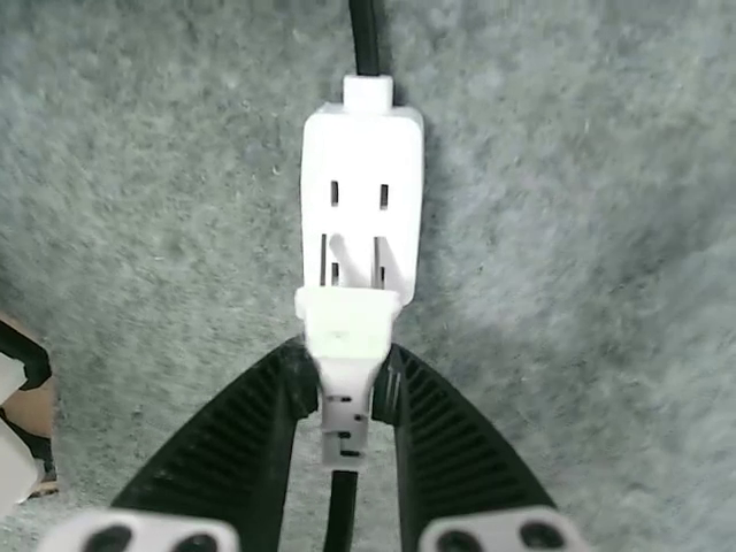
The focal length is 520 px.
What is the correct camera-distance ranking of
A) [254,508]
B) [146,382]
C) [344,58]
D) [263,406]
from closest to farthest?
1. [254,508]
2. [263,406]
3. [344,58]
4. [146,382]

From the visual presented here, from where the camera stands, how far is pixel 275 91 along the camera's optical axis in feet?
0.441

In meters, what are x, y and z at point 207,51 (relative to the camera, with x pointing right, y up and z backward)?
(-0.043, 0.057, -0.132)

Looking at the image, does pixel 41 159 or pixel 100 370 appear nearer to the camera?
pixel 41 159

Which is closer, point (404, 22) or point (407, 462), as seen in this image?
point (407, 462)

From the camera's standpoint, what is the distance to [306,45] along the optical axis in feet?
0.420

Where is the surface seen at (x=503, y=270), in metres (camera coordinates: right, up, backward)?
(0.036, 0.002, -0.151)

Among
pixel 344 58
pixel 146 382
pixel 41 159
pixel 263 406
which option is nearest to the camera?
pixel 263 406

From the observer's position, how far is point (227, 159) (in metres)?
0.145

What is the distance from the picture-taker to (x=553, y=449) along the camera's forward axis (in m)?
0.181

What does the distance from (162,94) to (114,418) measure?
0.126 m

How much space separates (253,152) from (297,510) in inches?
5.85

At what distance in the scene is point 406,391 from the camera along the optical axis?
0.112 metres

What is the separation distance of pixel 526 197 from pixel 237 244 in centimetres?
8.6

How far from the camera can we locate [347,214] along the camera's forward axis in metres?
0.128

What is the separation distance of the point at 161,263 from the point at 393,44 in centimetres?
9.8

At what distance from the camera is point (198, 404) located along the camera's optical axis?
193 millimetres

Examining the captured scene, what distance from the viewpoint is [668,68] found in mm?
120

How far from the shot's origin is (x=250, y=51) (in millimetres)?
130

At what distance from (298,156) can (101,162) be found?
59 millimetres

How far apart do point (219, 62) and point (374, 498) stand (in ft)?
0.543

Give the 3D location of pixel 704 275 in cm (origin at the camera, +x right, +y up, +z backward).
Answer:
(9.0, 0.0, -14.4)
